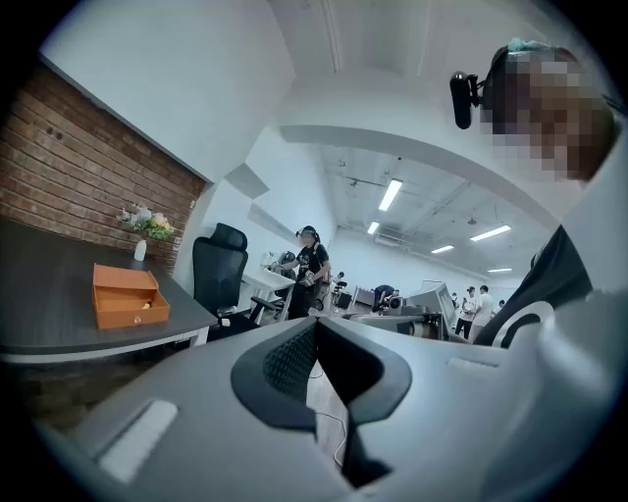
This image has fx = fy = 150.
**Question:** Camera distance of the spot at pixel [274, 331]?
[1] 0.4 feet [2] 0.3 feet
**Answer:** 2

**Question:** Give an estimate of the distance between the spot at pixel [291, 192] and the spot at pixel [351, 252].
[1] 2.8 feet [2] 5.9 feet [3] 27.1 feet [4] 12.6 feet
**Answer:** 4

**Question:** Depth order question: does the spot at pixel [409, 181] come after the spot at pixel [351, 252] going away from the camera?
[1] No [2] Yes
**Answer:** 1

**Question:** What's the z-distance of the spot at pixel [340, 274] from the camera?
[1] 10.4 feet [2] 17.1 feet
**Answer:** 2

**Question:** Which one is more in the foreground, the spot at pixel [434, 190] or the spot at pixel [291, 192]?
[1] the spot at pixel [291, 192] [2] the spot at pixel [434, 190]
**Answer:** 1

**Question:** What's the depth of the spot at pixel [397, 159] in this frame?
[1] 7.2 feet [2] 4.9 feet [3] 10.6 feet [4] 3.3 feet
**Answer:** 1

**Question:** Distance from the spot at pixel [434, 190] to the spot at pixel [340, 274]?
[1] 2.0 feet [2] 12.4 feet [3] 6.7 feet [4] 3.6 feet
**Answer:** 2

